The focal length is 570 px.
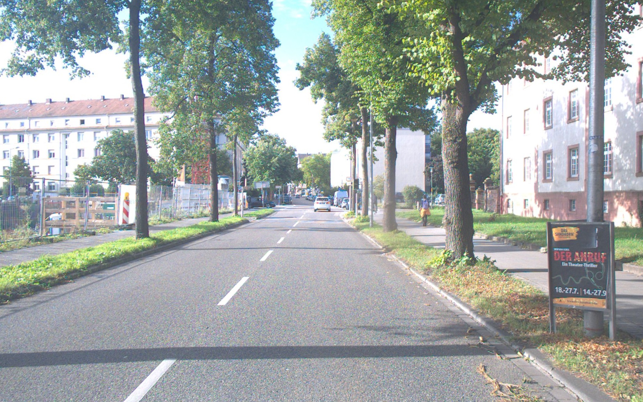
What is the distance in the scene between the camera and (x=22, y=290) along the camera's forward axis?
947cm

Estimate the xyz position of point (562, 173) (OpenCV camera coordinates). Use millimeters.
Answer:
(14984, -1616, 35421)

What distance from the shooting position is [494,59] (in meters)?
10.9

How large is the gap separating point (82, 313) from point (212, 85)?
21.7 meters

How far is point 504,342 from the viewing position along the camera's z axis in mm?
6153

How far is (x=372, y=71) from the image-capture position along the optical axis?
23018 mm

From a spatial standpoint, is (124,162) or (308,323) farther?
(124,162)

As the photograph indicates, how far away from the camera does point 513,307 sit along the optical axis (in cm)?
758

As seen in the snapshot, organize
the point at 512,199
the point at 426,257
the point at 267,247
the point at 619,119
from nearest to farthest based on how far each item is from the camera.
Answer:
the point at 426,257
the point at 267,247
the point at 619,119
the point at 512,199

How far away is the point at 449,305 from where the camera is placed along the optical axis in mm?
8294

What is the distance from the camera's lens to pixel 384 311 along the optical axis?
26.0ft

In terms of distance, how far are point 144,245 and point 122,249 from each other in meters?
1.94

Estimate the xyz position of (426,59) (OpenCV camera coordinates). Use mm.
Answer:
(2312, -2947, 12504)

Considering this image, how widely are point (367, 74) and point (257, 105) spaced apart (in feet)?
25.9

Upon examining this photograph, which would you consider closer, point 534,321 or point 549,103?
point 534,321

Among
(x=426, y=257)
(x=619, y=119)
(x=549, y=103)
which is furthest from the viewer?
(x=549, y=103)

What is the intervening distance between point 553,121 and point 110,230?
2761 cm

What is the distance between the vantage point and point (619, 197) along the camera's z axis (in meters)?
28.6

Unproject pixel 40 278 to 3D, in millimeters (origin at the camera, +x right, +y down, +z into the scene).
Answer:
(-5093, 1342, 10442)

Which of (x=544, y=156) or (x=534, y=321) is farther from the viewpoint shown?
(x=544, y=156)

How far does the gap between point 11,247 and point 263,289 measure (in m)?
10.2

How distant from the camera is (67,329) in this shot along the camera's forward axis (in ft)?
23.0

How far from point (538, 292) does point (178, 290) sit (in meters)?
5.78
